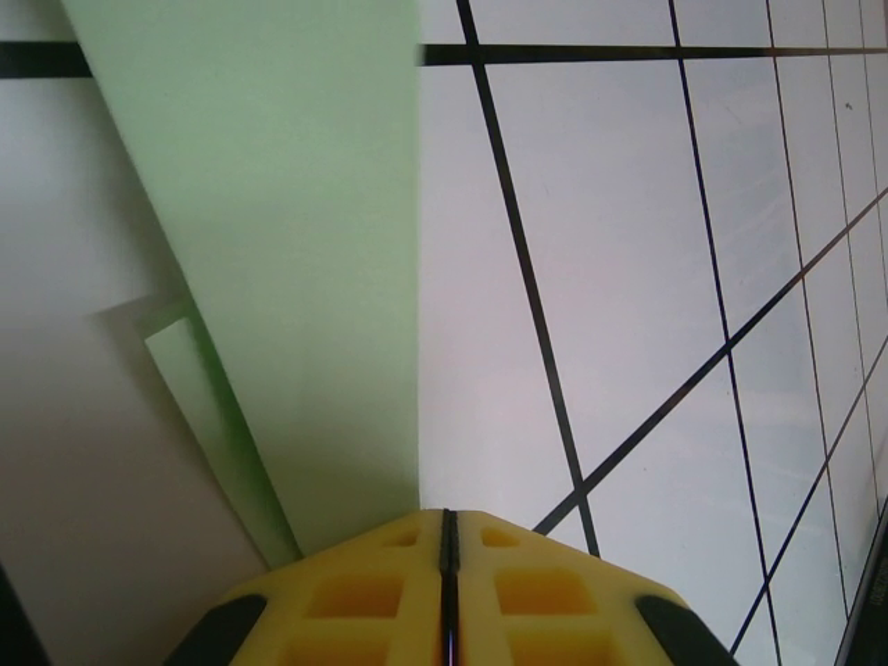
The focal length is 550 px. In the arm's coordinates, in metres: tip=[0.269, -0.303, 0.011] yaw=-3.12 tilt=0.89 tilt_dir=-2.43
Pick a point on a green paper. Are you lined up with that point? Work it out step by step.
Green paper: pixel (264, 114)
Spot straight below the gripper: (424, 527)
Offset right in the image ~ -0.038 m
Offset up in the image ~ 0.061 m
Image right, in the arm's axes = (cos(yaw), sin(yaw)) = (cos(-3.12), sin(-3.12)) = (-1.000, -0.022)
Image up, in the arm's axes = (-sin(yaw), cos(yaw)) = (0.022, -1.000)
Move = offset right * image right + offset up * image up = -0.038 * (-1.000, -0.022) + 0.061 * (0.022, -1.000) = (0.039, -0.060) m
New position = tip + move = (0.269, -0.303) + (0.039, -0.060) = (0.308, -0.363) m
Distance to move = sqrt(0.039**2 + (-0.060)**2) = 0.072 m
Lined up (within 0.02 m)? 0.072 >= 0.02, so no
